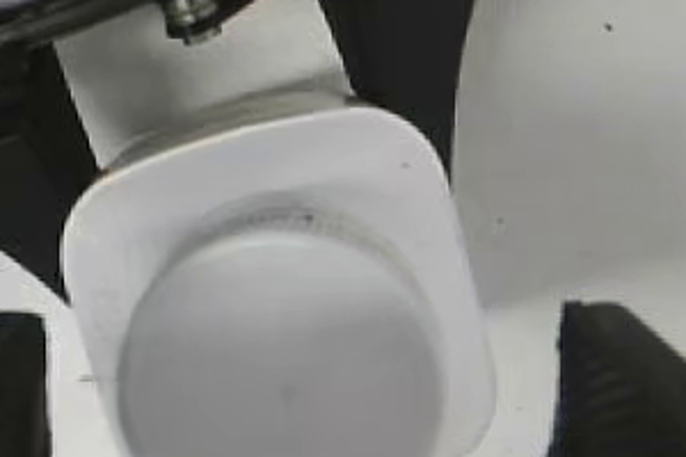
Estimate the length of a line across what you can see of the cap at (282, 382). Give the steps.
Actual span ≈ 3.9 cm
Edges: (120, 382), (444, 382)
Apparent span = 444 - 120 = 324 px
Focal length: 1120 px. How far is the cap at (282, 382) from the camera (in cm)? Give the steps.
Depth = focal length × actual span / apparent span = 1120 × 3.9 / 324 = 13.5 cm
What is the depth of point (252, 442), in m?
0.132
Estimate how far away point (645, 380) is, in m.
0.099
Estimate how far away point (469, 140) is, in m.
0.255
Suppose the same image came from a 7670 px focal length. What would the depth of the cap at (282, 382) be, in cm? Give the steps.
Depth = focal length × actual span / apparent span = 7670 × 3.9 / 324 = 92.3 cm
